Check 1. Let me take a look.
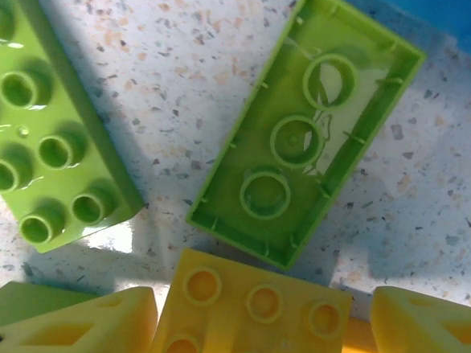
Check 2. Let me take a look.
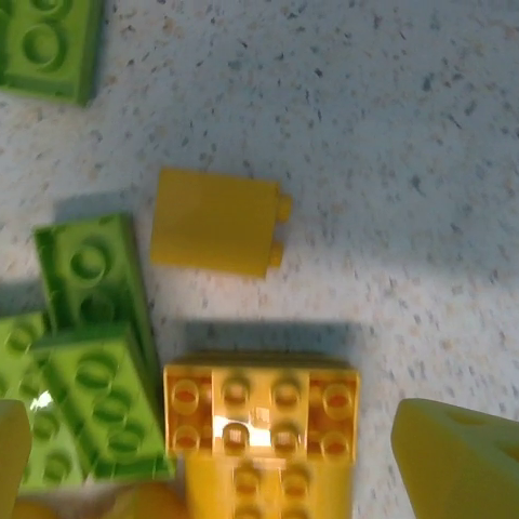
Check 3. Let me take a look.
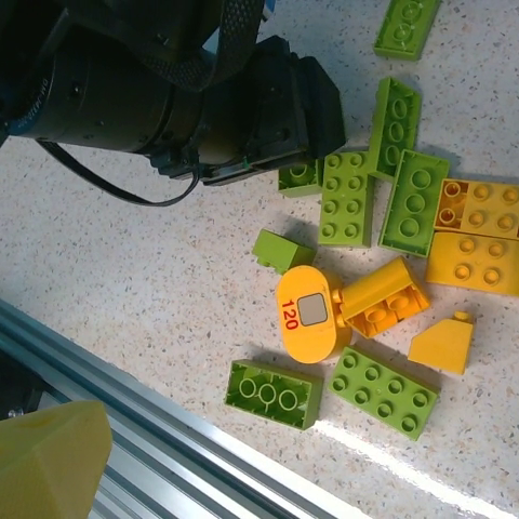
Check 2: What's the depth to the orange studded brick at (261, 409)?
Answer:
~13.7 cm
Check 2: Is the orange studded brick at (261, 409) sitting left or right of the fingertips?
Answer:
right
